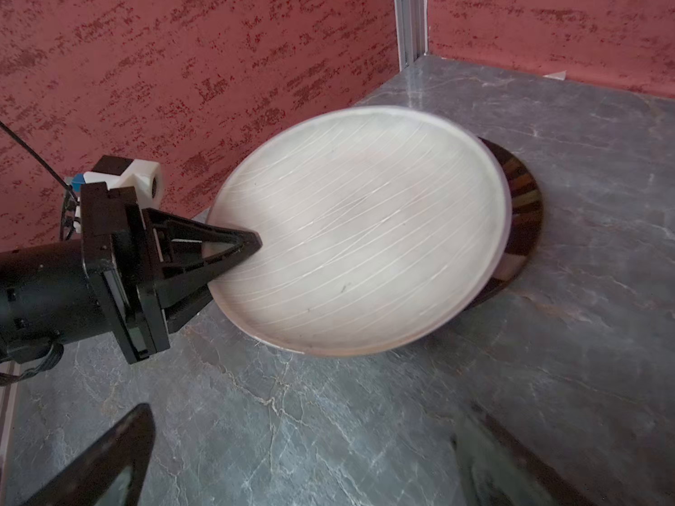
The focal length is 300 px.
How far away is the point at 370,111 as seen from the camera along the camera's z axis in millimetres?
254

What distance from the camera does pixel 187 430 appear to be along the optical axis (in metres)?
0.244

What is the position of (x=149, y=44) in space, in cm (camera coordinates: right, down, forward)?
(-22.3, -23.3, 33.2)

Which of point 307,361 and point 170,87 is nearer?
point 307,361

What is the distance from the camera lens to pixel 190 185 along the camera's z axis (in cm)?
44.6

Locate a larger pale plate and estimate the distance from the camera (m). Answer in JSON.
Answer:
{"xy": [359, 257], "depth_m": 0.202}

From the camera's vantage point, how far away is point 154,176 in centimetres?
23.7

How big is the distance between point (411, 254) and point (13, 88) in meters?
0.428

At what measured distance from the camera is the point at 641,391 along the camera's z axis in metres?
0.205

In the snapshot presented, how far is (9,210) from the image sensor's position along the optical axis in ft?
1.061

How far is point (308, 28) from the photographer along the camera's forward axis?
0.438 m

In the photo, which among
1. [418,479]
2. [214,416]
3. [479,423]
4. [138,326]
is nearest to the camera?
[479,423]

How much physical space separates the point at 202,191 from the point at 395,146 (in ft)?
1.131

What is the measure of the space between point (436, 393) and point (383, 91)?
41.9 cm

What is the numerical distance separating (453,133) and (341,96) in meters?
0.370

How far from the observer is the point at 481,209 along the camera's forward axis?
0.184 metres

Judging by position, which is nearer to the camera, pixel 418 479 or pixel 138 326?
pixel 138 326

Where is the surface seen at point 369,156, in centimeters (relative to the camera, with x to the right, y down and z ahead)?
(2.3, -7.1, 24.3)
